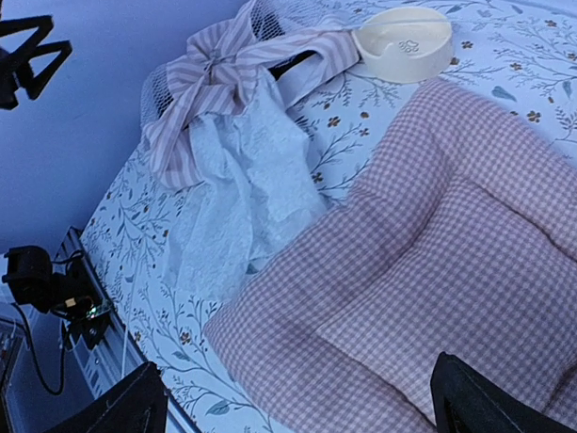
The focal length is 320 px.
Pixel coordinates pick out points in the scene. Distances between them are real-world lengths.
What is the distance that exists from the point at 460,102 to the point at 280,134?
209mm

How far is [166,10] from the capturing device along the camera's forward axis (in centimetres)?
56.8

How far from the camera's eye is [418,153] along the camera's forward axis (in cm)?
24.5

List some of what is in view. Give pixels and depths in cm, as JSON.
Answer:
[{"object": "tent", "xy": [214, 73], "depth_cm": 47.4}, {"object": "cushion", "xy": [435, 257], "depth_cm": 21.3}]

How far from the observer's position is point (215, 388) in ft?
0.985

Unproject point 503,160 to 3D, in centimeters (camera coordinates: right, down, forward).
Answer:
(17.3, -4.6, 21.7)

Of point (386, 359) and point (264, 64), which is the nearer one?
point (386, 359)

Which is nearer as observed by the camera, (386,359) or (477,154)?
(386,359)

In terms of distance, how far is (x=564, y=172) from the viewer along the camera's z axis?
0.182m

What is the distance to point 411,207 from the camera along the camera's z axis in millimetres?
238

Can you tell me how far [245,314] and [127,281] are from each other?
0.899 feet

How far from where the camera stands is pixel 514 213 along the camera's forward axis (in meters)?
0.201

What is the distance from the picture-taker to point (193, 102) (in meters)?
0.432

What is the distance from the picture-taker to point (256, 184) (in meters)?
0.368

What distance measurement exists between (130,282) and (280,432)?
0.305 metres

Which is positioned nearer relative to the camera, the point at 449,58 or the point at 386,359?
the point at 386,359

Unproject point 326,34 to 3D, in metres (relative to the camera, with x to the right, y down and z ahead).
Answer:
(0.044, -0.217, 0.339)

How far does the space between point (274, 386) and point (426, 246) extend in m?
0.156
